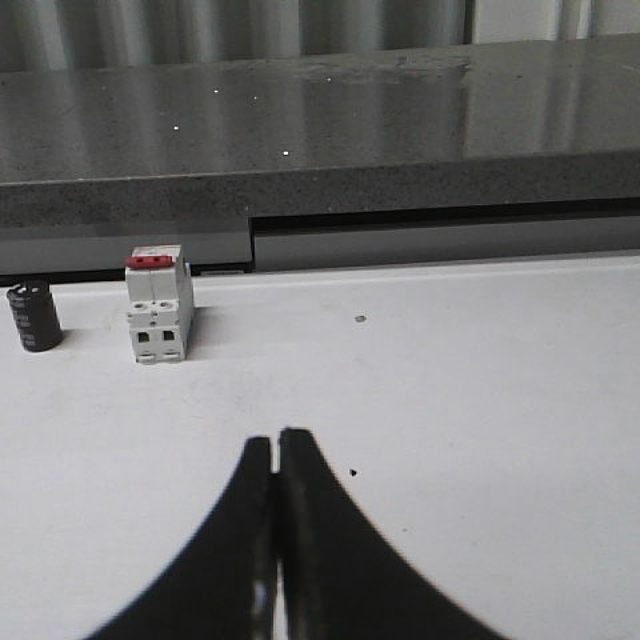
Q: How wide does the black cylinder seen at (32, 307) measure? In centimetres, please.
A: It measures about 2.9 centimetres.
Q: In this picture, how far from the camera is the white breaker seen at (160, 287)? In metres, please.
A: 0.459 metres or so.
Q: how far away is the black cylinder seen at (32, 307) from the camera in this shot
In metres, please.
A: I'd estimate 0.474 metres.
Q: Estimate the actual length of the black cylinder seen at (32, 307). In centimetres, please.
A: It's about 5.2 centimetres long.
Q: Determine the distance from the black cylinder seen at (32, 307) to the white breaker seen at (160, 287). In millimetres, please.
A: ~96 millimetres
